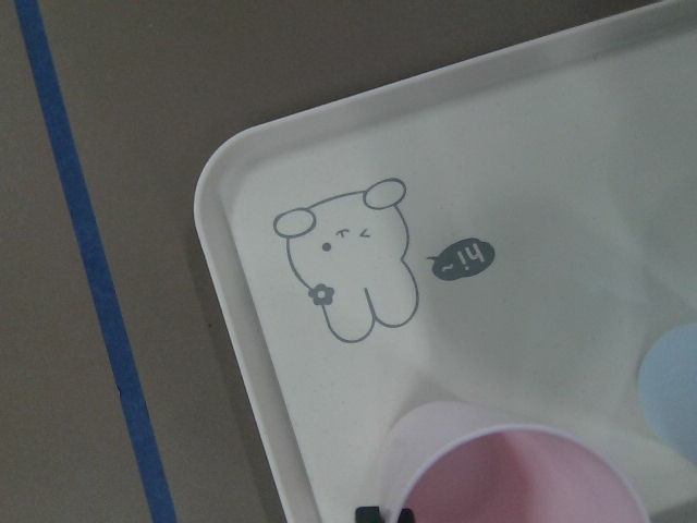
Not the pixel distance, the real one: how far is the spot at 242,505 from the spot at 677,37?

About 0.288 m, straight-line.

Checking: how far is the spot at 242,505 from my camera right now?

About 0.217 m from the camera.

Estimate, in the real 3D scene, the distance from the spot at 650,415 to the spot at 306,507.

Approximately 0.156 m.

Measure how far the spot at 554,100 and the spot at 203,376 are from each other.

It's about 0.199 m.

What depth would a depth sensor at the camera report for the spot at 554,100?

It's about 0.230 m away.

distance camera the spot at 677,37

Depth: 0.233 m.

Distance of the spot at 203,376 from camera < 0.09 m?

no

